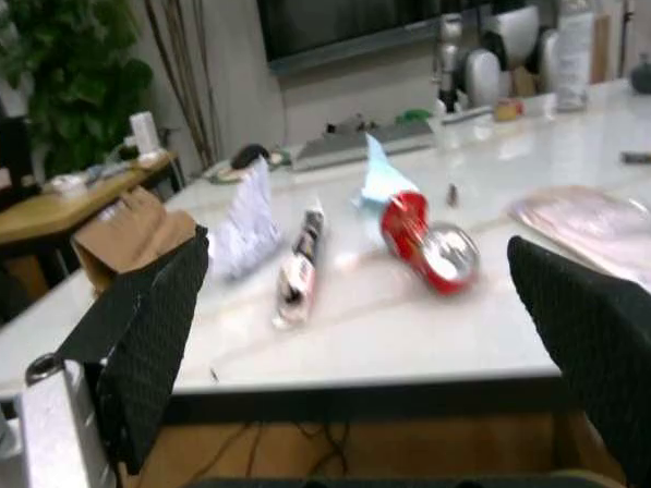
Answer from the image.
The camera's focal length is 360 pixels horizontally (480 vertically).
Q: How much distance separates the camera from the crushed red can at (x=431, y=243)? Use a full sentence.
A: From the look of it, the crushed red can at (x=431, y=243) is 32.4 cm from the camera.
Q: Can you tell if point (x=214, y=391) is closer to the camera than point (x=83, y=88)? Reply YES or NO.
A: YES
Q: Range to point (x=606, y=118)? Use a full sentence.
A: The z-distance from the camera to point (x=606, y=118) is 62.1 cm.
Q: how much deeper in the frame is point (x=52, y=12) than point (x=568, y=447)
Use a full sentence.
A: The front-to-back separation from point (x=568, y=447) back to point (x=52, y=12) is 127.4 cm.
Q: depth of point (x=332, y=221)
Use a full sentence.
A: From the viewpoint of this photo, point (x=332, y=221) is 51.2 cm away.
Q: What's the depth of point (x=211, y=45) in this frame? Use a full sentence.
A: Point (x=211, y=45) is at a depth of 255.2 cm.
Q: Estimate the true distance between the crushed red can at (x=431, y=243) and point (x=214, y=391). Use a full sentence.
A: The distance of the crushed red can at (x=431, y=243) from point (x=214, y=391) is about 21.3 cm.
